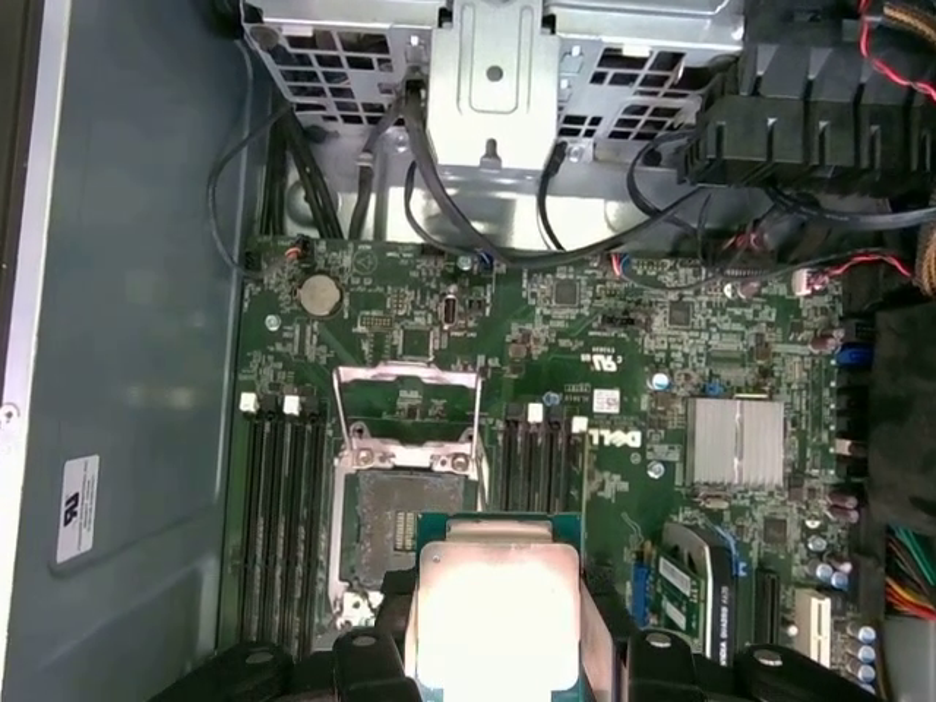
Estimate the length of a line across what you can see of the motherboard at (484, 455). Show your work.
Actual span ≈ 30.1 cm
Edges: (231, 443), (834, 472)
Apparent span = √((834 − 231)² + (472 − 443)²) = 604 px
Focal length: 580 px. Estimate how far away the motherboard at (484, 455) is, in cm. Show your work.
Depth = focal length × actual span ÷ apparent span = 580 × 30.1 ÷ 604 = 28.9 cm
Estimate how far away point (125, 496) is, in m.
0.201
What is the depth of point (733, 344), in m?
0.292
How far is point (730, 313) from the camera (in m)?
0.293
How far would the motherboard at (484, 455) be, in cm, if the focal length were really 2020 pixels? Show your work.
Depth = focal length × actual span ÷ apparent span = 2020 × 30.1 ÷ 604 = 100.7 cm
